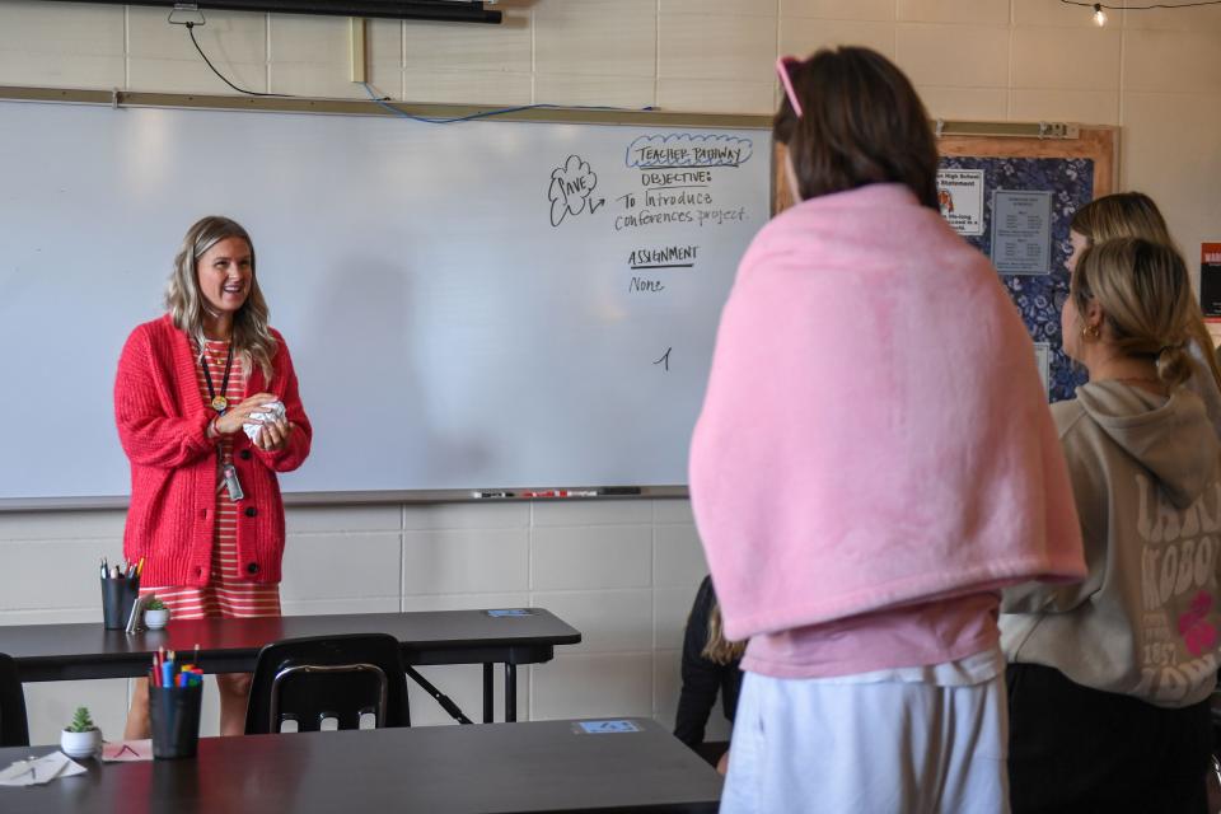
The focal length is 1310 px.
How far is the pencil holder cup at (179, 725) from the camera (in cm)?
182.8
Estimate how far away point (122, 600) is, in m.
3.027
